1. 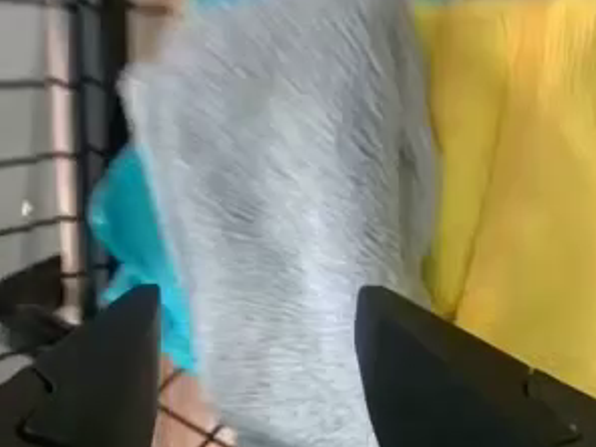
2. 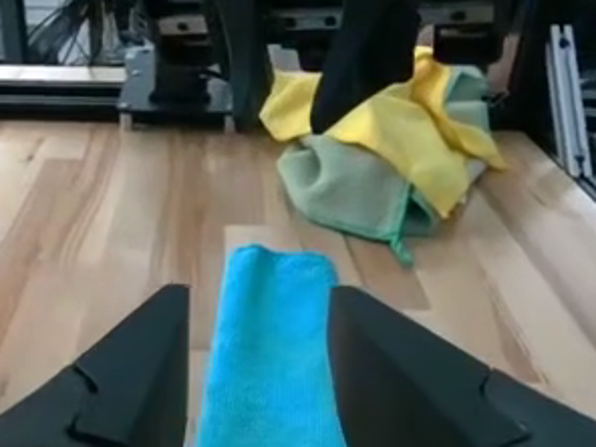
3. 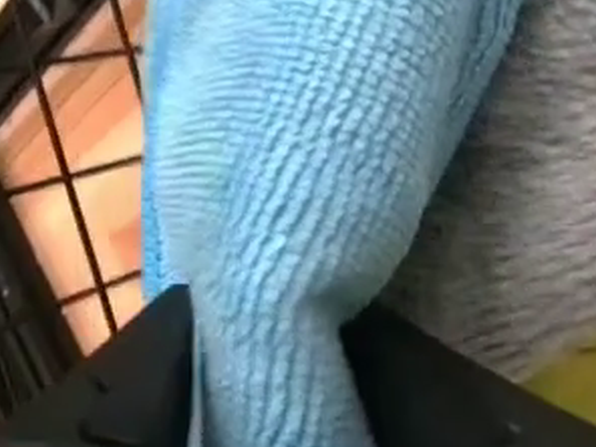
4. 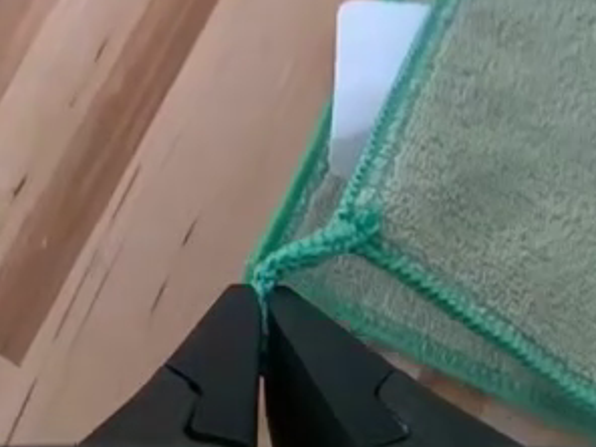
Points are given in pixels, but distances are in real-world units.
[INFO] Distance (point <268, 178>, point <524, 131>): 6.6 cm
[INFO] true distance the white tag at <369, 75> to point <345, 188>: 3.1 cm
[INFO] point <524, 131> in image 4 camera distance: 17.1 cm
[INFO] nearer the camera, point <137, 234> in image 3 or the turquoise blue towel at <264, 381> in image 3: the turquoise blue towel at <264, 381> in image 3
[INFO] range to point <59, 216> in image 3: 25.5 cm
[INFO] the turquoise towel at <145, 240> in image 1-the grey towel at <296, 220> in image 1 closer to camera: the grey towel
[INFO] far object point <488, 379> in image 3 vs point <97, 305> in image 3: point <97, 305> in image 3
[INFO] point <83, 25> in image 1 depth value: 22.8 cm
